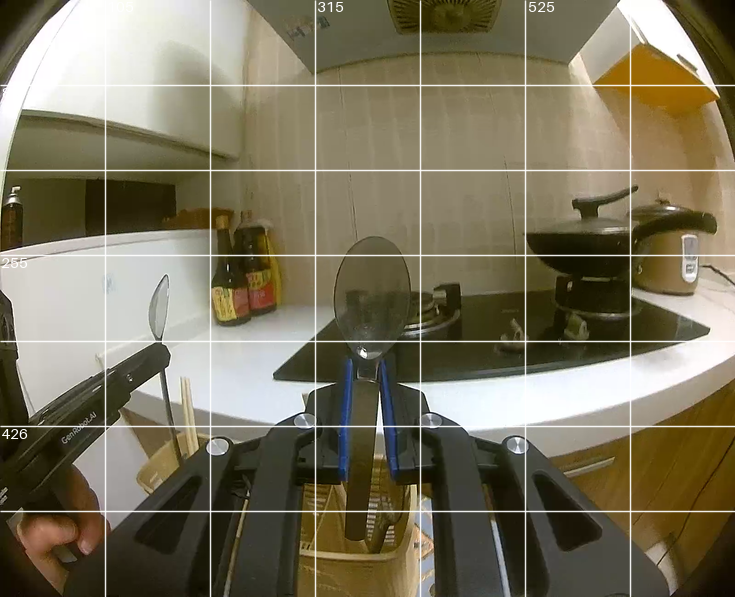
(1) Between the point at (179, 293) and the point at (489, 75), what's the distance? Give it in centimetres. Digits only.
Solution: 106.1
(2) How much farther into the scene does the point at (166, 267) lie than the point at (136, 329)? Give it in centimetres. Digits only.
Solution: 9.3
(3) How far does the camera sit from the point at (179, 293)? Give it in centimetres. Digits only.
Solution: 55.7
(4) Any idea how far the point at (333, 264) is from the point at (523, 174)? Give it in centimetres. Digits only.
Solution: 62.3
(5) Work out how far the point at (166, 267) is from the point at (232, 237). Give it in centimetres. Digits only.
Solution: 24.1
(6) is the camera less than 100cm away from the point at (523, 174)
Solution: Yes.
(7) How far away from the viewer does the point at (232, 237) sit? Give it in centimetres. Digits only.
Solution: 72.6
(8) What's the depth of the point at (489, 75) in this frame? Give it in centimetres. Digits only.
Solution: 60.4
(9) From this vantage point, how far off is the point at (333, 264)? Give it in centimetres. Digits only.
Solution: 82.3
